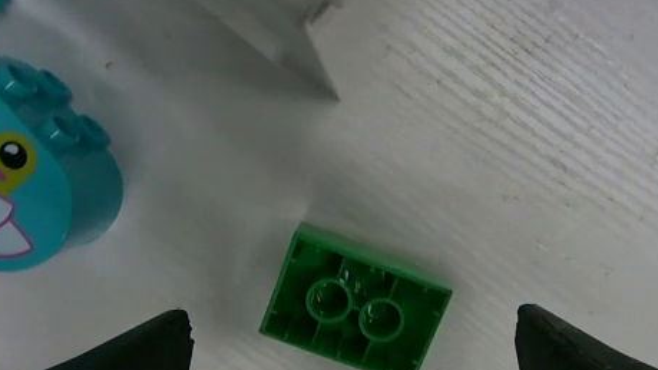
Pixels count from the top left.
If the green brick at pixel <349, 306> should be pushed away from the small teal lego at pixel <15, 174>, do the fingers go on its right or left side in the camera image?
1) right 2) left
Answer:
2
Which side should I shove the small teal lego at pixel <15, 174> from, right or left, so it slides out of the frame across the closer side edge?
1) right 2) left
Answer:
1
